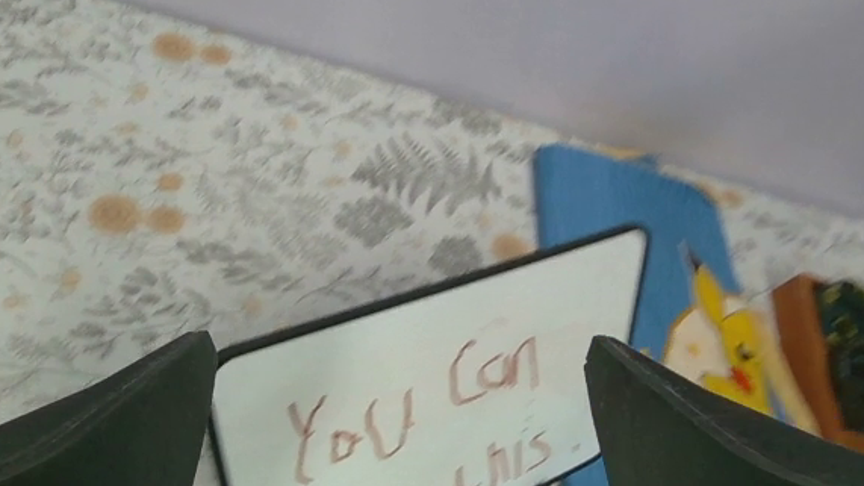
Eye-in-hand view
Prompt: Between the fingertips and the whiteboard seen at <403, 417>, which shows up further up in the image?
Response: the fingertips

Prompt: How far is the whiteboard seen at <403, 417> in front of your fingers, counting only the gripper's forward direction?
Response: 3.8 inches

